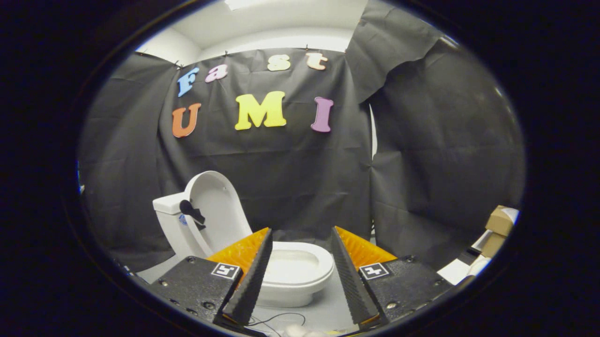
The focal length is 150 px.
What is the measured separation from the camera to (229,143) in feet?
3.58

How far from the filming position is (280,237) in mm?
1235

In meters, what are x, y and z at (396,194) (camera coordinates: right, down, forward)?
(0.532, 0.161, 0.742)

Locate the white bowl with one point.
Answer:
(296, 271)

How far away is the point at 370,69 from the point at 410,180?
2.913ft

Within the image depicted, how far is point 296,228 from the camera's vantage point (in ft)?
4.06

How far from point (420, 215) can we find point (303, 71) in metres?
1.46

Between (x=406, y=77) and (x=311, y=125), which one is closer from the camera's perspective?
(x=406, y=77)

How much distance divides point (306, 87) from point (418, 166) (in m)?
1.06

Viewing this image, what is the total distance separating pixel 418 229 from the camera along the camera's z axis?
525 millimetres

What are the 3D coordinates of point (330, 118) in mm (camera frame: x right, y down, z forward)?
(208, -469, 1113)

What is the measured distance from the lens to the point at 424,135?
1.627ft

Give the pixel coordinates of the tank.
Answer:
(169, 206)

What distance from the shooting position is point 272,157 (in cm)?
114.1

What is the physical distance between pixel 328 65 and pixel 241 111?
93.1 cm

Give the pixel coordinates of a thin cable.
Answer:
(290,314)

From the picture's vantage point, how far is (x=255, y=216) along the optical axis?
1.21m

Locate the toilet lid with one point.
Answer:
(216,206)

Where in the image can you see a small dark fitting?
[192,213]

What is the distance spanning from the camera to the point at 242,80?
1.01 meters
